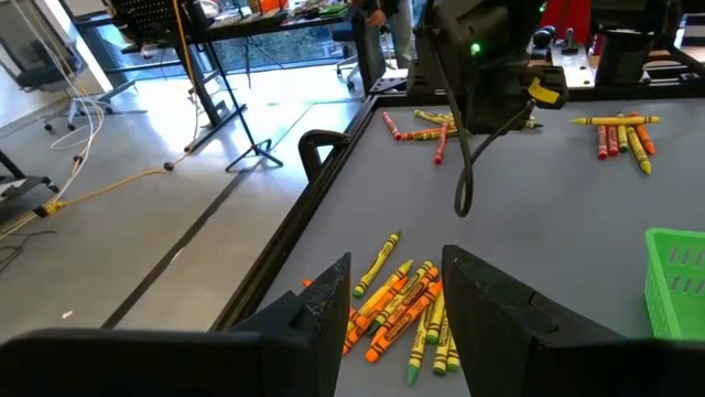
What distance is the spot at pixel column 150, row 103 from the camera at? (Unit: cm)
357.6cm
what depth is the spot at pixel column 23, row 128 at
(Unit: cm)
361.0cm
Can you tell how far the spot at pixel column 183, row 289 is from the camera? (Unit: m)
1.547m
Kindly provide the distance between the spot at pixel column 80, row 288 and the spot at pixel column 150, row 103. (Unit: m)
2.478m
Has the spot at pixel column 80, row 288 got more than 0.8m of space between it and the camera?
yes
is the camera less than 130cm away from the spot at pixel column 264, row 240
no
